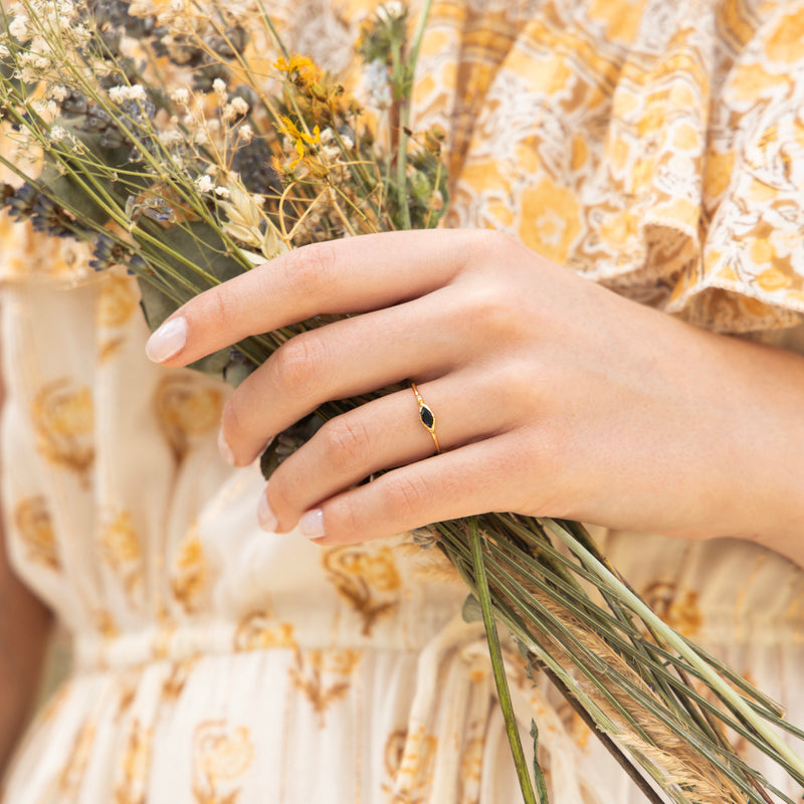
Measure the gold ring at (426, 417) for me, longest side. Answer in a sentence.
The length of the gold ring at (426, 417) is about 1.8 cm.
